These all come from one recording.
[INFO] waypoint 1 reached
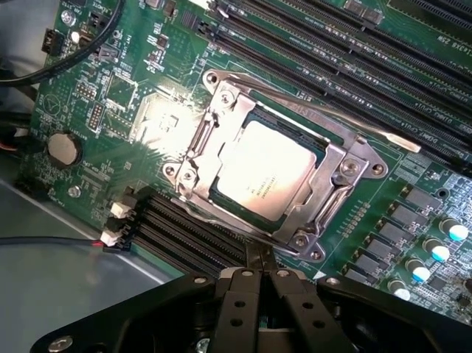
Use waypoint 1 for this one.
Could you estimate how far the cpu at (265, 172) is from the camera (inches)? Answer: 5.8
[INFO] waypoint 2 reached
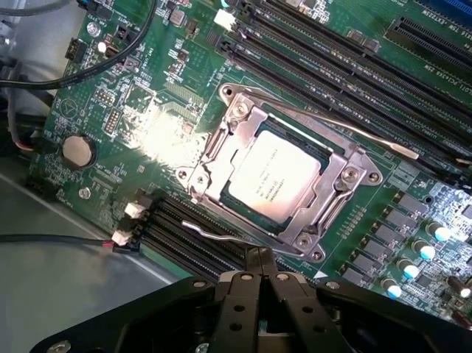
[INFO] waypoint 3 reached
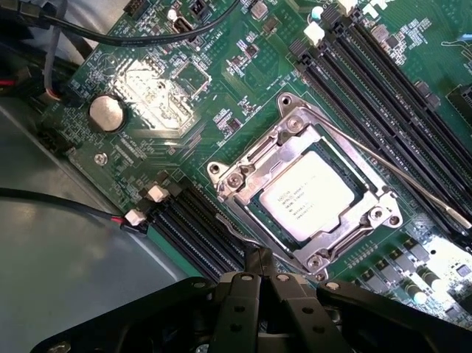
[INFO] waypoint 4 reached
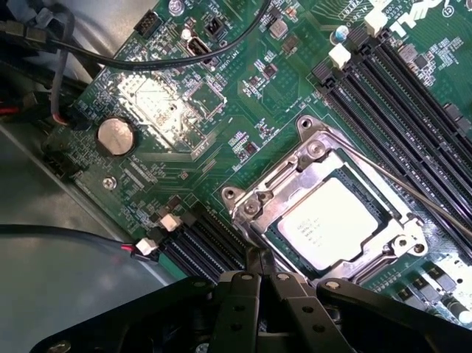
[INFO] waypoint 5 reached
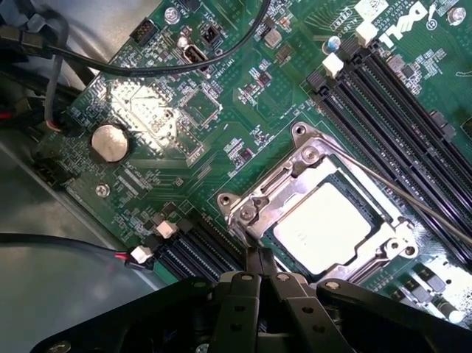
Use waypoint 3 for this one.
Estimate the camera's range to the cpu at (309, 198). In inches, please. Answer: 6.4
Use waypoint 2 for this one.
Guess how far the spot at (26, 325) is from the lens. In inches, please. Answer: 8.0
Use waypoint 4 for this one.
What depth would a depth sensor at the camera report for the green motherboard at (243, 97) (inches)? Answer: 6.0
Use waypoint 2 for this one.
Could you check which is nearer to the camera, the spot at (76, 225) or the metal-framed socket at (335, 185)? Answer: metal-framed socket at (335, 185)
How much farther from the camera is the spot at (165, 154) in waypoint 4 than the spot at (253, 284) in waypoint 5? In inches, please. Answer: 2.2
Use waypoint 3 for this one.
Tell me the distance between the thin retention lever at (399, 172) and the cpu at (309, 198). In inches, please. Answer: 2.1
